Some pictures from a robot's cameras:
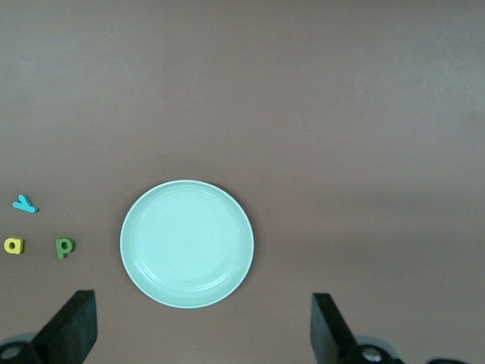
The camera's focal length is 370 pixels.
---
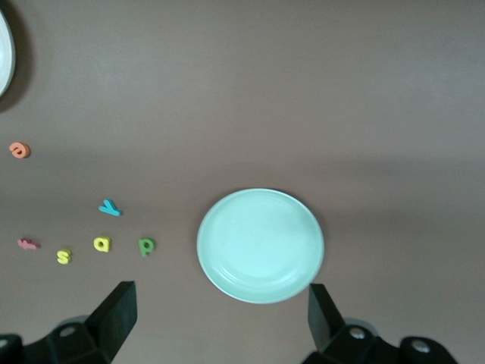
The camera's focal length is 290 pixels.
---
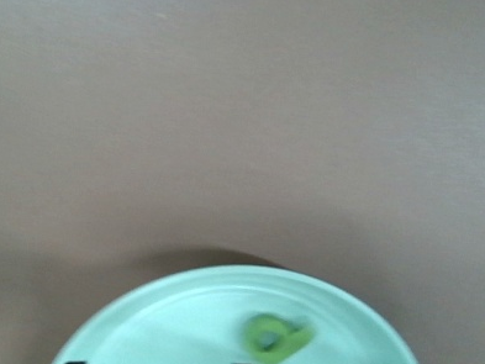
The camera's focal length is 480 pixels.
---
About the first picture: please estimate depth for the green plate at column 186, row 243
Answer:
56.5 centimetres
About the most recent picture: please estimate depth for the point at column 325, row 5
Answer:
22.7 centimetres
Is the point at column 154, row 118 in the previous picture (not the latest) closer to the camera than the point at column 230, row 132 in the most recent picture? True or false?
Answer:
false
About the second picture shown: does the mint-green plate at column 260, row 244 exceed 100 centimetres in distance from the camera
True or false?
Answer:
false
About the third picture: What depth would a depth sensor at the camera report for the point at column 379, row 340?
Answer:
23.3 centimetres
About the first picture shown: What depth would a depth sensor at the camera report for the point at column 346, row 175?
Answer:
55.8 centimetres
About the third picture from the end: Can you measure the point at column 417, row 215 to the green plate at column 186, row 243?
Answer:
35.8 centimetres
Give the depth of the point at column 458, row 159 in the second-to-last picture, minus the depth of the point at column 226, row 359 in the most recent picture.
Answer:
19.6 centimetres
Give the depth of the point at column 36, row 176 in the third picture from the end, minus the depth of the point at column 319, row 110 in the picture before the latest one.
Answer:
11.4 centimetres
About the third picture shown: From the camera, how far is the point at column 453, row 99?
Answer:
24.0 centimetres
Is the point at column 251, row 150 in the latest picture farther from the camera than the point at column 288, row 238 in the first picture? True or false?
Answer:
false
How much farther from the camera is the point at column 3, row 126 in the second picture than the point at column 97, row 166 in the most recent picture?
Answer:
24.8 centimetres
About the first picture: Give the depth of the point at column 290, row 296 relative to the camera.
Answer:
58.8 centimetres
